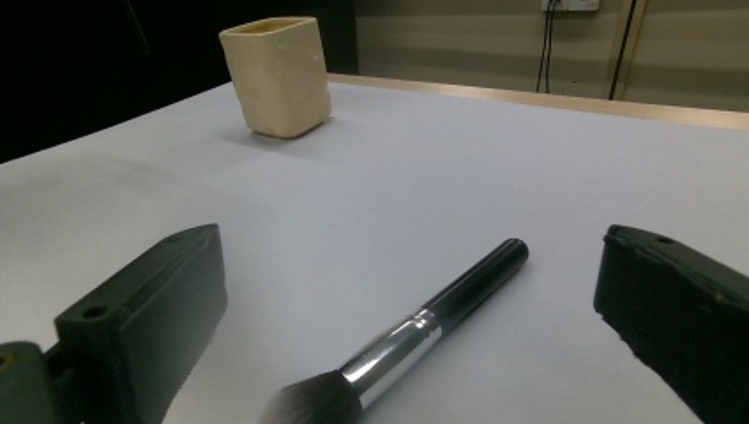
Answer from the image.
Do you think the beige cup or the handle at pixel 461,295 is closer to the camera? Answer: handle
